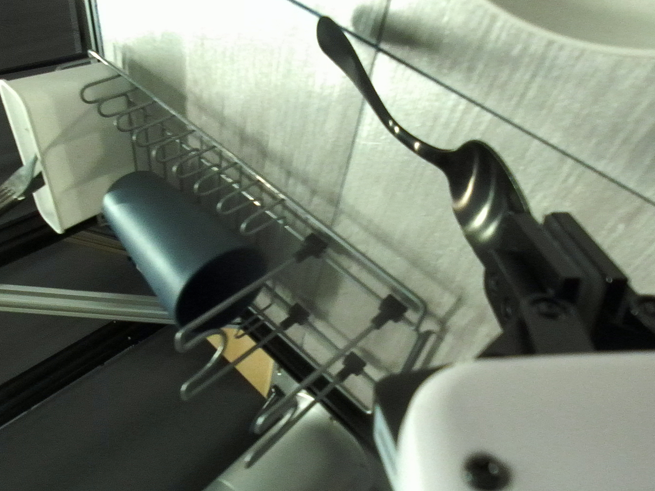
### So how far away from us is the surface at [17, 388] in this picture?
About 32.1 in.

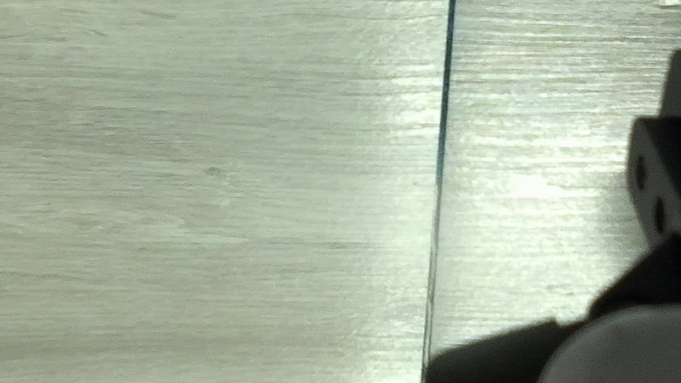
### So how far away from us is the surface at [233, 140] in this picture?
About 14.0 in.

